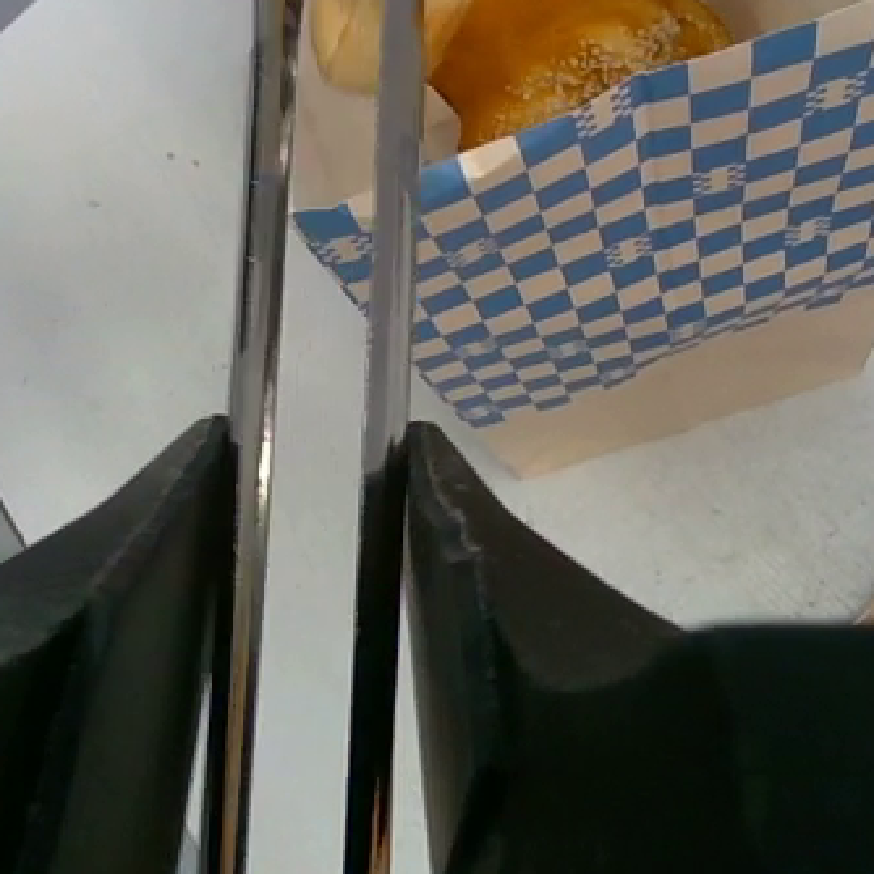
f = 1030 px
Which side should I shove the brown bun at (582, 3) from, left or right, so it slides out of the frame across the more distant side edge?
right
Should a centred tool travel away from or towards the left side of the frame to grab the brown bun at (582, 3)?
away from
